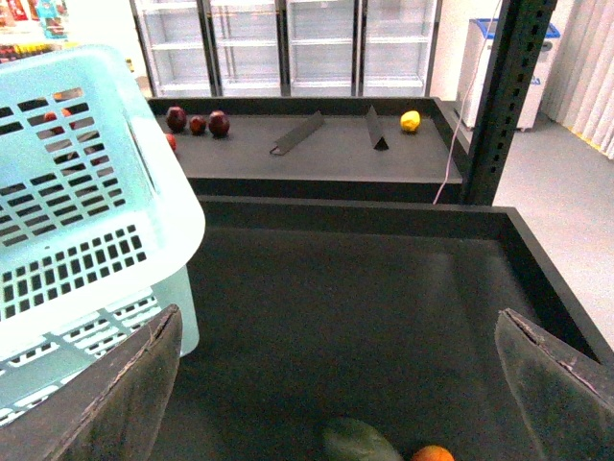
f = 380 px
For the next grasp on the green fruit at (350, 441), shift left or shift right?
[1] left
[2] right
2
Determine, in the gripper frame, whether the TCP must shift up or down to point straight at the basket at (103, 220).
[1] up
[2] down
2
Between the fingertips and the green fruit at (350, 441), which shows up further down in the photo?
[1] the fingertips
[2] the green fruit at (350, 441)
2
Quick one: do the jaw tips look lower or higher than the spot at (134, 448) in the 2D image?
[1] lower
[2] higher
2
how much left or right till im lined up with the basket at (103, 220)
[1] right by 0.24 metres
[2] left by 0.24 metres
2
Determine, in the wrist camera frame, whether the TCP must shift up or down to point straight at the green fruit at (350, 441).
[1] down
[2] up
1
